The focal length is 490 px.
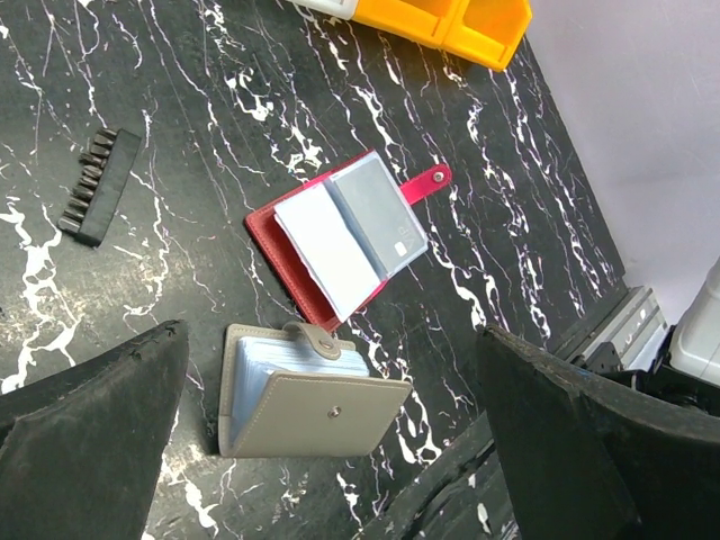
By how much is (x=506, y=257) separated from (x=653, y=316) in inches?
14.35

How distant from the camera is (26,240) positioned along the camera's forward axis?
255mm

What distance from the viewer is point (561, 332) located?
0.586 metres

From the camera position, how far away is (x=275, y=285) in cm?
34.9

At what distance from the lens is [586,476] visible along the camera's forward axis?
8.6 centimetres

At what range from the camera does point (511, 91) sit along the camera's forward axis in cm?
65.7

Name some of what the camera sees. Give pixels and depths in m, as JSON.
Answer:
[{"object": "card holder", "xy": [291, 253], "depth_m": 0.357}, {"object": "silver-grey credit card", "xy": [381, 219], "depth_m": 0.403}, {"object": "bit strip", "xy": [100, 186], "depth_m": 0.279}]

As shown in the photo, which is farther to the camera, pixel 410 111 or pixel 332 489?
pixel 410 111

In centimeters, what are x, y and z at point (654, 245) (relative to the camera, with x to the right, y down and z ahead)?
(43.6, -3.6, 73.7)

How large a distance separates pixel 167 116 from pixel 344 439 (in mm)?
247

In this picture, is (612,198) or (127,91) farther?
(612,198)

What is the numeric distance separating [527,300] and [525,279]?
0.083 feet

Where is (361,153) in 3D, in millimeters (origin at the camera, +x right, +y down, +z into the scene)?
(1, -104, 435)

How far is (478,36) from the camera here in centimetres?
53.9

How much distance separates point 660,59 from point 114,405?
78.0cm

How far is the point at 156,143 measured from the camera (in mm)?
317

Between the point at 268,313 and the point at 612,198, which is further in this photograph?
the point at 612,198

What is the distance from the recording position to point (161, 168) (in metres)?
0.315
